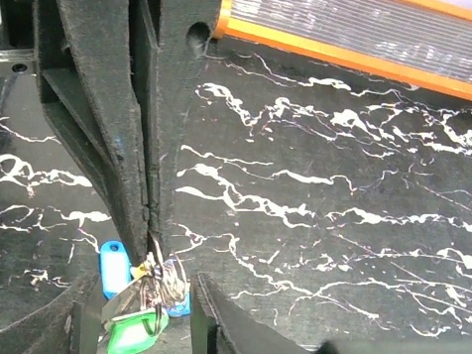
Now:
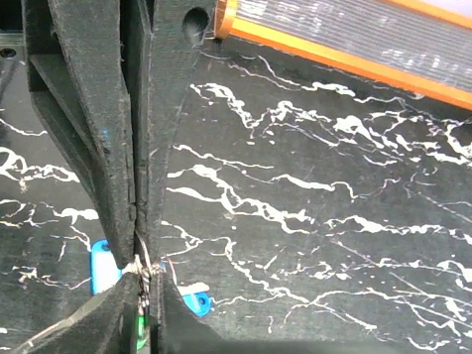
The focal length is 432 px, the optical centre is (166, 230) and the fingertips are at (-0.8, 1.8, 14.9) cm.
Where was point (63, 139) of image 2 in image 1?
[75, 146]
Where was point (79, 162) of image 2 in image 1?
[91, 167]
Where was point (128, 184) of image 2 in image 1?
[141, 188]
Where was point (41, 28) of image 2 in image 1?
[52, 45]
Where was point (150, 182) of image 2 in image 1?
[161, 185]
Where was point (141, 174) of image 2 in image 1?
[152, 177]
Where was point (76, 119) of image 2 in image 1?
[89, 128]
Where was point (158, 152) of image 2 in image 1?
[167, 156]
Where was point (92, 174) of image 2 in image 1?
[105, 178]
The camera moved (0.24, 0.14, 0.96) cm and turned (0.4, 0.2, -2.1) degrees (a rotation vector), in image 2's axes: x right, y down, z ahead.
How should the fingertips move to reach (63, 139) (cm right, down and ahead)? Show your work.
Same point in image 1: (75, 146)
Lens distortion: small, but the shift is too small to rely on once the turn is undone
Depth ≈ 16.2 cm
Right of the camera = (x − centre x) × depth ÷ focal length = (63 − 166) × 16.2 ÷ 432 = -3.9 cm
Down from the camera = (y − centre y) × depth ÷ focal length = (139 − 230) × 16.2 ÷ 432 = -3.4 cm
Offset = (right, down, depth) − fingertips = (-3.9, -3.4, 16.2) − (-0.8, 1.8, 14.9) = (-3.1, -5.2, 1.3) cm
Between the fingers? no
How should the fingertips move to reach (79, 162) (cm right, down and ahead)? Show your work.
Same point in image 1: (91, 167)
Lens distortion: small, but the shift is too small to rely on once the turn is undone
Depth ≈ 16.0 cm
Right of the camera = (x − centre x) × depth ÷ focal length = (79 − 166) × 16.0 ÷ 432 = -3.2 cm
Down from the camera = (y − centre y) × depth ÷ focal length = (162 − 230) × 16.0 ÷ 432 = -2.5 cm
Offset = (right, down, depth) − fingertips = (-3.2, -2.5, 16.0) − (-0.8, 1.8, 14.9) = (-2.4, -4.3, 1.1) cm
Between the fingers? no
